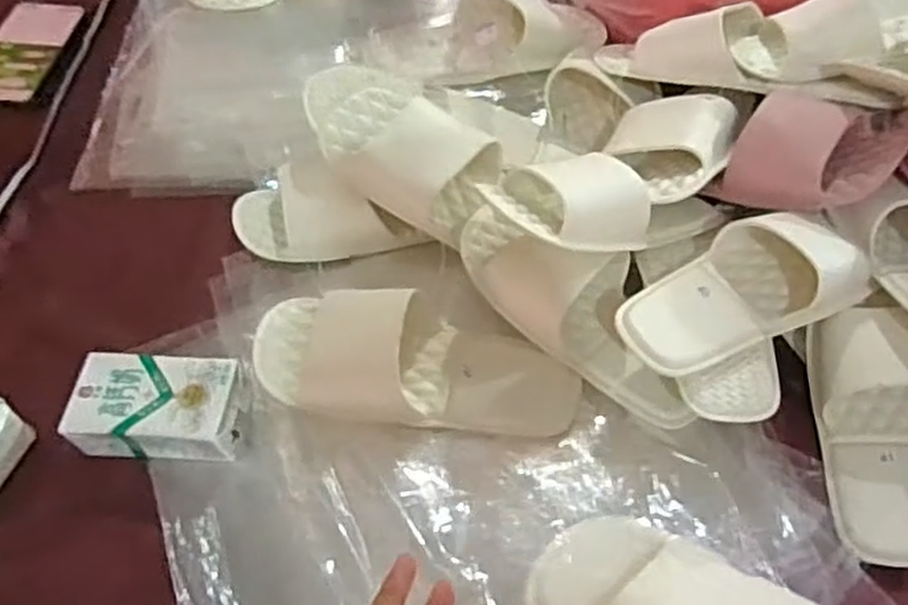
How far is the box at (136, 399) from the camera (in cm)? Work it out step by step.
Edge pixels: (65, 406), (237, 415)
Physical size across the line of sight: about 12.4 cm
Size in pixels = sqrt((237 - 65)^2 + (415 - 406)^2) = 172 px
Focal length: about 780 px
Distance from the camera = focal length * physical size / size in pixels = 780 * 12.4 / 172 = 56.2 cm
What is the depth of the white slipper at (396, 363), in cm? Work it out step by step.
Edge pixels: (251, 344), (579, 379)
Physical size across the line of sight: about 24.1 cm
Size in pixels = sqrt((579 - 251)^2 + (379 - 344)^2) = 330 px
Distance from the camera = focal length * physical size / size in pixels = 780 * 24.1 / 330 = 57.0 cm
